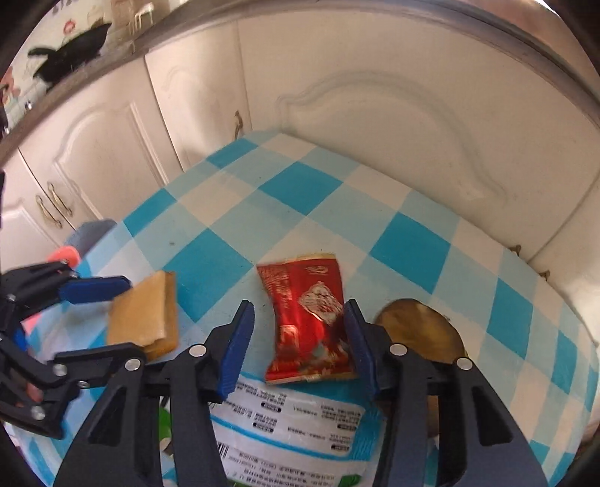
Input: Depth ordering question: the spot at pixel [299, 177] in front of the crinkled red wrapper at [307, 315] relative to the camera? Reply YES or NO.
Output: NO
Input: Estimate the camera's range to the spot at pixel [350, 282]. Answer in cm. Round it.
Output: That's 15 centimetres.
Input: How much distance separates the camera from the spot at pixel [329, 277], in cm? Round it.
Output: I'd estimate 14 centimetres.
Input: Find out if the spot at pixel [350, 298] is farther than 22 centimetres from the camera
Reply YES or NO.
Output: NO
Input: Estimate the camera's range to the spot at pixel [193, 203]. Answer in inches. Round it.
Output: The spot at pixel [193, 203] sits about 8 inches away.
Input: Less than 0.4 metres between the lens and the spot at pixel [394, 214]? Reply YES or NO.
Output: YES
